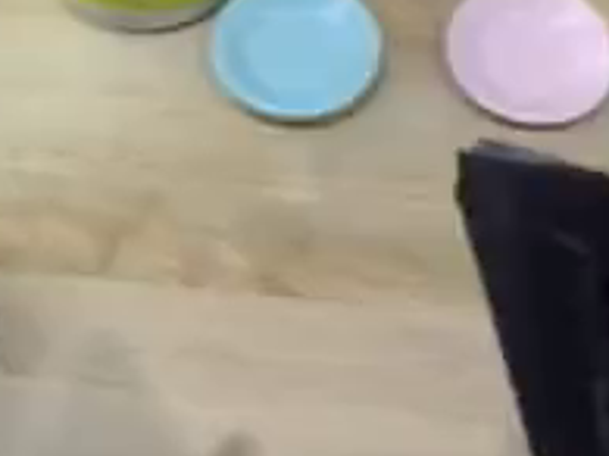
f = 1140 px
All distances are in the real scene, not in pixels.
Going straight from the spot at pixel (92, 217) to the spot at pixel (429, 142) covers 15.9 cm.
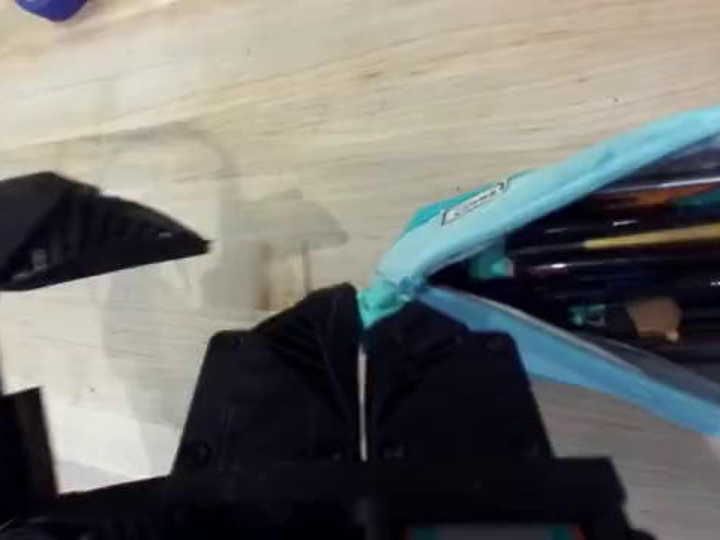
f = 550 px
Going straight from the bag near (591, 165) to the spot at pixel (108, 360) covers 38.9 cm.
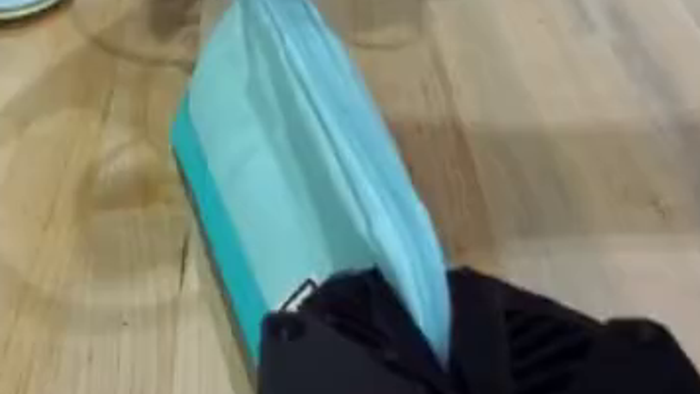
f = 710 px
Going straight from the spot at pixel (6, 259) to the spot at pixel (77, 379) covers 7.4 cm.
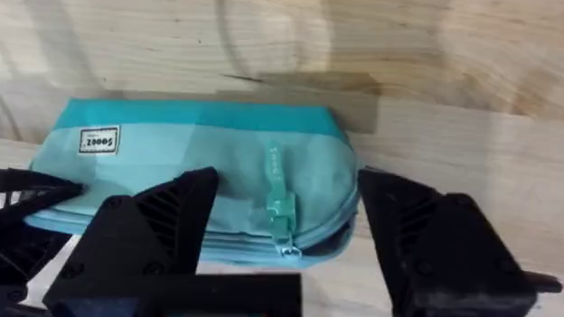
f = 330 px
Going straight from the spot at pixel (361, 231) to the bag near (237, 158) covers 14.5 cm.
